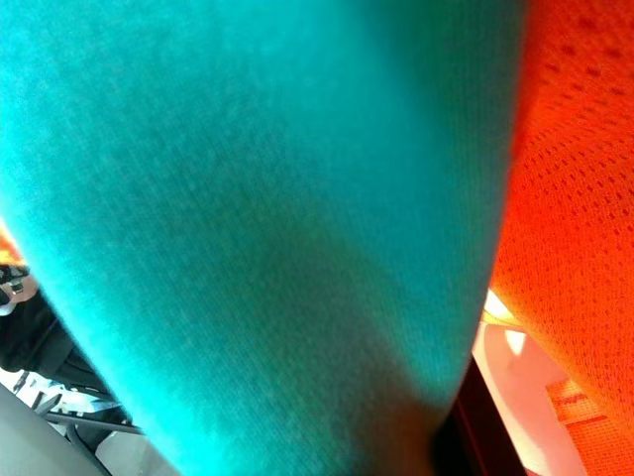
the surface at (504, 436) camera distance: 62 millimetres
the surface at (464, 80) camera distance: 55 millimetres
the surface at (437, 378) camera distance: 62 millimetres
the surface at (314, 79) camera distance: 47 millimetres
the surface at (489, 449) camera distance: 59 millimetres
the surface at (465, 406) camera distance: 63 millimetres
